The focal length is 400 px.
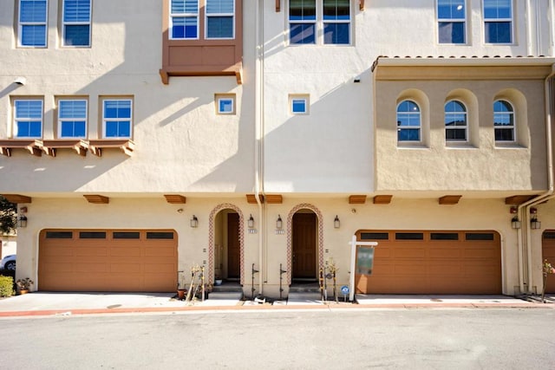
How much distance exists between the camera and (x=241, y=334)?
8.78 metres

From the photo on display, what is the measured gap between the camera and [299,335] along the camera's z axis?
8633 mm

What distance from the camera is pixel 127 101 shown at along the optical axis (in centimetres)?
1221

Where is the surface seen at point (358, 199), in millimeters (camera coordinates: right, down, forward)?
(2547, 463, 12414)

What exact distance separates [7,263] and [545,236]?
21.8 metres

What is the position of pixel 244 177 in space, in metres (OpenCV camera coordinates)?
(-0.97, -0.23, 11.80)

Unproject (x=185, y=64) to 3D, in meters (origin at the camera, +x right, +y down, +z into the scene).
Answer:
(-2.79, -3.64, 11.95)

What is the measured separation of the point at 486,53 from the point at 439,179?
14.2 ft

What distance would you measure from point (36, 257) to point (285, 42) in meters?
10.9

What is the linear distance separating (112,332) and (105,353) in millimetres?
1495

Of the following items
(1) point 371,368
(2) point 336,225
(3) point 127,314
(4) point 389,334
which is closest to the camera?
(1) point 371,368

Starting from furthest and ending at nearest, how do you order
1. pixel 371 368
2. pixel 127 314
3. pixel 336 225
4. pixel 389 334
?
pixel 336 225 → pixel 127 314 → pixel 389 334 → pixel 371 368

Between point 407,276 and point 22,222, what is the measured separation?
12.8 m

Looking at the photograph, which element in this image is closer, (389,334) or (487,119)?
(389,334)

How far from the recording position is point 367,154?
38.3ft

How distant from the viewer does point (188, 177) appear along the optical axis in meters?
11.8

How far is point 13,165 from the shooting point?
11.8 m

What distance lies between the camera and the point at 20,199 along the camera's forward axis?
12828 millimetres

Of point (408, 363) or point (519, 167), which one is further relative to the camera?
point (519, 167)

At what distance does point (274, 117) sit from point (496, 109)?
6761mm

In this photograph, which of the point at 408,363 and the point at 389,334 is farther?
the point at 389,334

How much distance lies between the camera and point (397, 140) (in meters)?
11.8

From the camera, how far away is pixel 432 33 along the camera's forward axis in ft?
39.7
